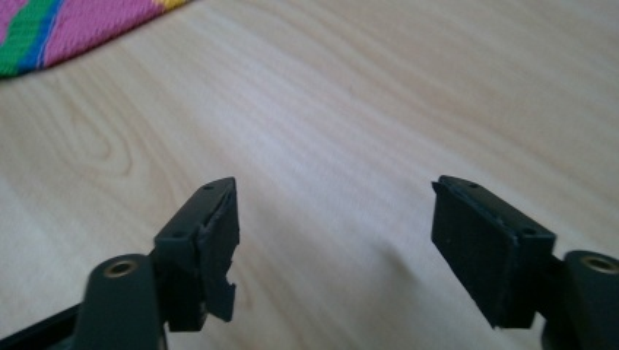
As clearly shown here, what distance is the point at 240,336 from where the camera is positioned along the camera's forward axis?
4.32 inches

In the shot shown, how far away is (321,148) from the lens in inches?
5.69

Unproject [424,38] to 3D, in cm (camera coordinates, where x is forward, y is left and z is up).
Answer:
(17.9, -6.5, 7.7)

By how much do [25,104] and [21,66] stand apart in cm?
2.3

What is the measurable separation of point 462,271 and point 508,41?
0.160 meters

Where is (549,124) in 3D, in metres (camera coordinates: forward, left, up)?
(0.154, -0.118, 0.025)

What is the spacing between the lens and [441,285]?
11.9cm

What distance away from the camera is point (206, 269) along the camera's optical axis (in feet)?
0.219

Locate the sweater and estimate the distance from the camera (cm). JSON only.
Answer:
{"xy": [64, 29], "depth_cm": 17.0}

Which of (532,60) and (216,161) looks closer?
(216,161)

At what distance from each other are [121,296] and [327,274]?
0.257 ft

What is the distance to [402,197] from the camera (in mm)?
135

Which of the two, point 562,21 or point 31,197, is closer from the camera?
point 31,197

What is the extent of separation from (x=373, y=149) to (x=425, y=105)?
39mm

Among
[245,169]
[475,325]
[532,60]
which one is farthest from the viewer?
[532,60]

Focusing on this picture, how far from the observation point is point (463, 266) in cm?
8.2

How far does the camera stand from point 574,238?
0.423 ft

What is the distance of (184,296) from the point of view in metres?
0.065
